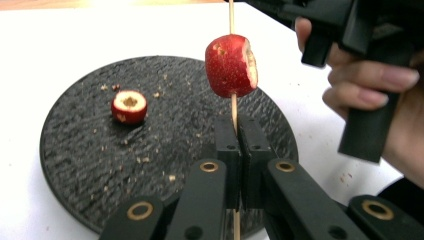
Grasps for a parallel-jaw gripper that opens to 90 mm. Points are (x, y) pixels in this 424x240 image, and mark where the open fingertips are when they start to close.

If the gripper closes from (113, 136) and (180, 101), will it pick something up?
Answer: No

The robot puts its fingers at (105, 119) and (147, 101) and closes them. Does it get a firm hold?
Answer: Yes

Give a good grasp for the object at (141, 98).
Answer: [[96, 109], [158, 113]]

